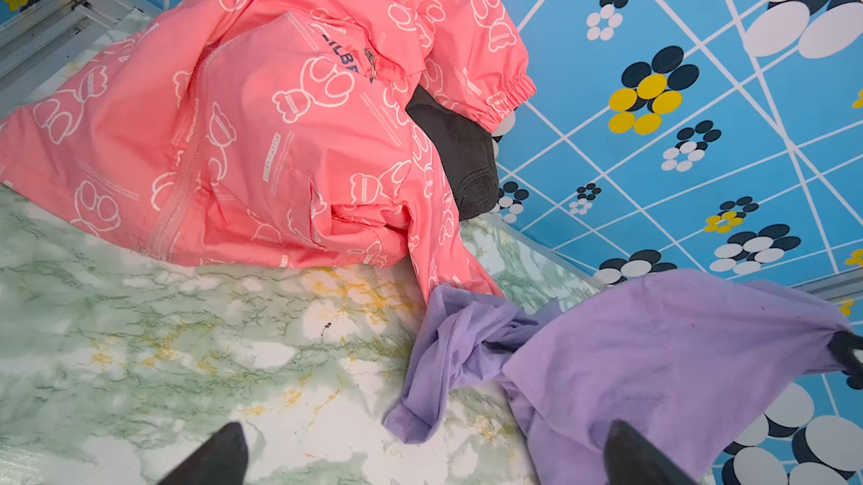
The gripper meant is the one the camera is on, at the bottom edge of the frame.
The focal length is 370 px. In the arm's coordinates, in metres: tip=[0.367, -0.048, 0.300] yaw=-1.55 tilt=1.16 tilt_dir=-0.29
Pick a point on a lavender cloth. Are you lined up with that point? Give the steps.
Lavender cloth: at (676, 354)
Going straight down, the gripper lands at: (214, 482)
Gap right in the image ≈ 0.343 m
Gap up in the image ≈ 0.092 m
Image right, in the arm's axes = (cos(yaw), sin(yaw)) = (cos(-1.55), sin(-1.55)) = (0.021, -1.000)
Image up, in the arm's axes = (-sin(yaw), cos(yaw)) = (1.000, 0.021)
Move = gap right * image right + gap up * image up = 0.343 * (0.021, -1.000) + 0.092 * (1.000, 0.021) = (0.099, -0.341) m
New position = tip + move = (0.367, -0.048) + (0.099, -0.341) = (0.466, -0.389) m
Distance to move = sqrt(0.099^2 + (-0.341)^2) = 0.355 m
Lined up (within 0.02 m)? 0.355 >= 0.02, so no
